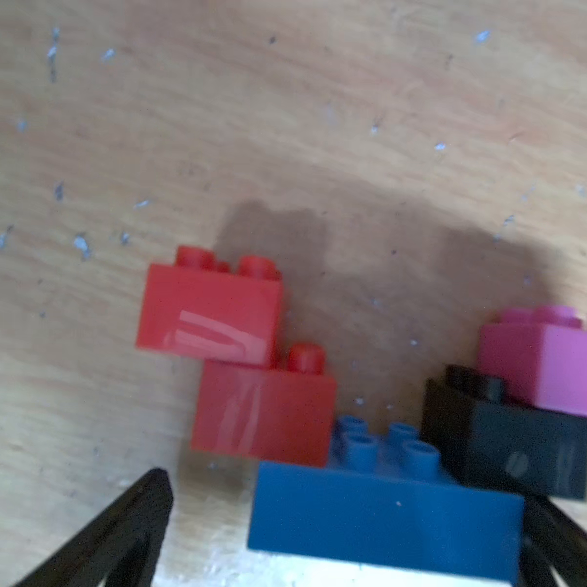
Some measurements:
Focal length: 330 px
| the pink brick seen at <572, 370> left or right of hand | Right |
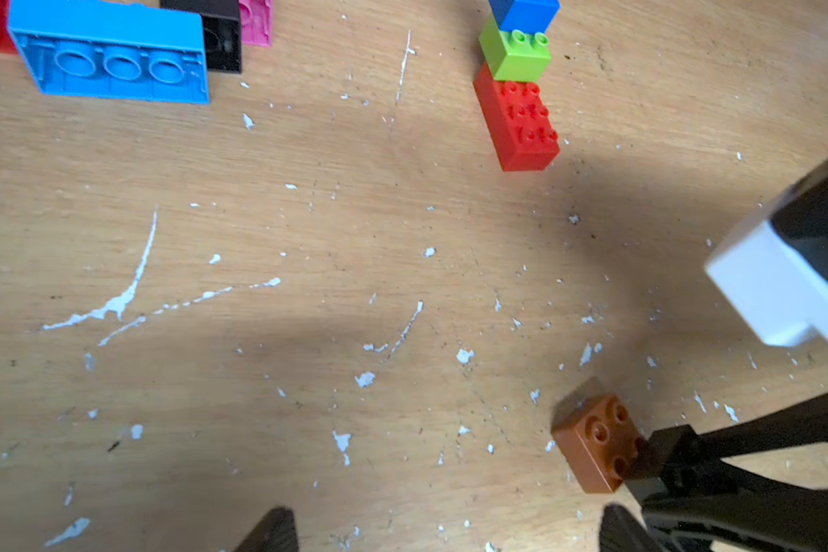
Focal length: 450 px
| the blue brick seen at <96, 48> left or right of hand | Left |
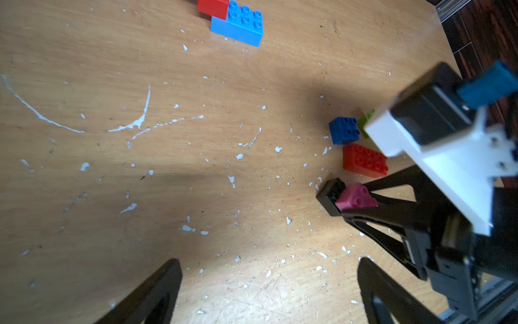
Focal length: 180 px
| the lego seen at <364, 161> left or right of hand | Right |
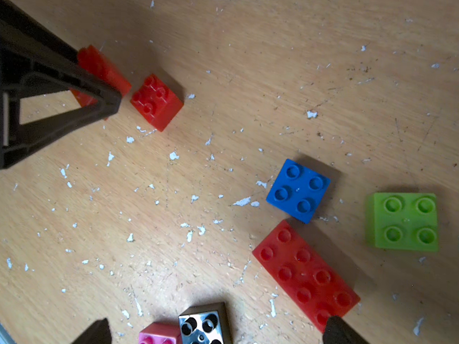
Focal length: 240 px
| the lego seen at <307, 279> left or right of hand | Right |
